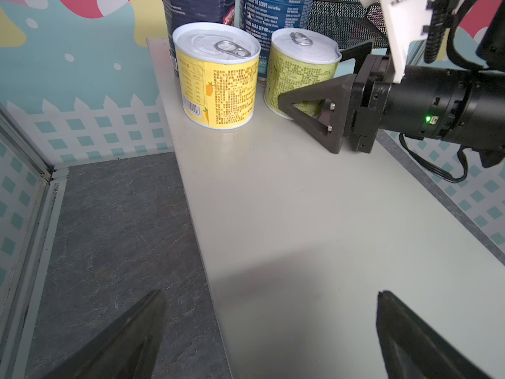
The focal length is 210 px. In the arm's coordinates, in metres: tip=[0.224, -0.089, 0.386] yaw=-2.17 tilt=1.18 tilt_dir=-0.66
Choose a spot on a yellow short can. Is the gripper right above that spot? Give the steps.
Yellow short can: at (218, 75)
Going straight down, the gripper lands at: (259, 320)
Error right in the image ≈ -0.042 m
Error up in the image ≈ 0.152 m
Image right, in the arm's axes = (cos(yaw), sin(yaw)) = (cos(-2.17), sin(-2.17)) = (-0.564, -0.826)
Image up, in the arm's axes = (-sin(yaw), cos(yaw)) = (0.826, -0.564)
Move = error right × image right + error up × image up = -0.042 × (-0.564, -0.826) + 0.152 × (0.826, -0.564) = (0.149, -0.051) m
Target = tip + move = (0.224, -0.089) + (0.149, -0.051) = (0.373, -0.140) m
Length of the move = √(0.149² + (-0.051)²) = 0.157 m
Lined up (within 0.02 m)? 0.157 ≥ 0.02, so no
